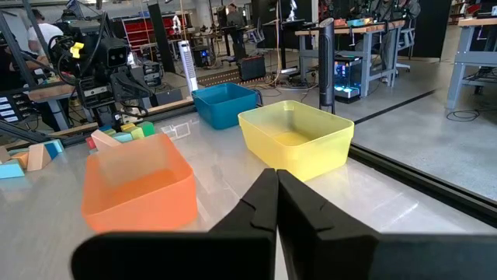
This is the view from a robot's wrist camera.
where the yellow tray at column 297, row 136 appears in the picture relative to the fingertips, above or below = Above
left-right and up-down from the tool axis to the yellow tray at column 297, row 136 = Right: 3 in, then down: 4 in
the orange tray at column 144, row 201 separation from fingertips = 9 in
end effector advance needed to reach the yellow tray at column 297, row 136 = 15 in
